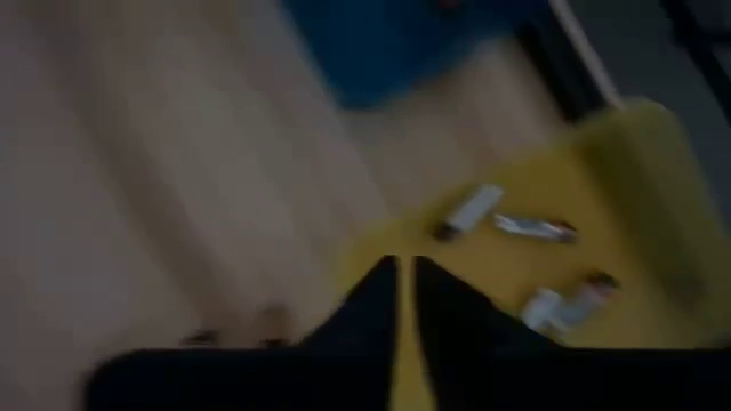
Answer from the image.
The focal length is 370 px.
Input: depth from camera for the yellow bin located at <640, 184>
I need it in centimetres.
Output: 21.9 centimetres
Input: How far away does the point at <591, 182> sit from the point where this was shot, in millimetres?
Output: 244 millimetres
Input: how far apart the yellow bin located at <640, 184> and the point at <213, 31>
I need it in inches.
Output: 11.1 inches
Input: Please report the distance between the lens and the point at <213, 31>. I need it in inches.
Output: 9.3 inches
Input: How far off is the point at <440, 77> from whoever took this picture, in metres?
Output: 0.244 metres
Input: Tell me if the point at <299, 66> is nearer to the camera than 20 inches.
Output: Yes
